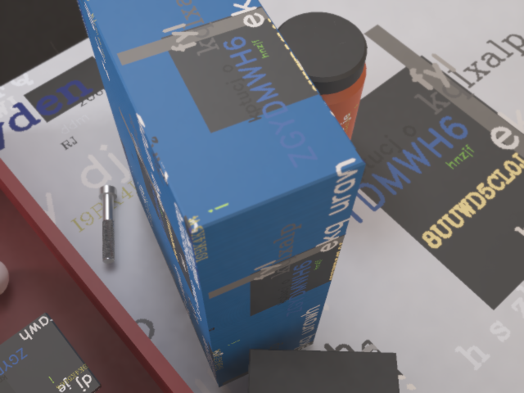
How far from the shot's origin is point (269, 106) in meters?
0.218

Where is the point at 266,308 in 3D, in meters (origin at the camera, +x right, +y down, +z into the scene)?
(0.002, 0.052, 0.286)

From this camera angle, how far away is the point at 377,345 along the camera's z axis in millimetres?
383

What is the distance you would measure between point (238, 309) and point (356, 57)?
170 mm

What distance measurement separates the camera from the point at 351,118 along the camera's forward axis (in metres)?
0.393

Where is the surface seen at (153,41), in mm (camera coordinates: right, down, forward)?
(-41, -59, 233)

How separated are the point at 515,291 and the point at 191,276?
246 mm

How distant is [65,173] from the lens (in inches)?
17.43

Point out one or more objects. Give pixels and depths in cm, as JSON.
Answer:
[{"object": "box", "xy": [228, 166], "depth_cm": 20.5}]

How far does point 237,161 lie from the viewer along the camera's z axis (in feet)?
0.676

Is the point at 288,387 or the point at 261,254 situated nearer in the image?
the point at 261,254

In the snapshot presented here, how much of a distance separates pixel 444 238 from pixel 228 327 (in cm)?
19.9

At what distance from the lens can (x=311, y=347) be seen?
382 mm

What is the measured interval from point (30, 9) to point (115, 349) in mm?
586

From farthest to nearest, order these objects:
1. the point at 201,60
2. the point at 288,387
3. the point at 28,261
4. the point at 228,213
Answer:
the point at 28,261
the point at 288,387
the point at 201,60
the point at 228,213

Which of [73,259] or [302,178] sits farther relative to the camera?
[73,259]

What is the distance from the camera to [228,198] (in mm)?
199

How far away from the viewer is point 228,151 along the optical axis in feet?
0.683
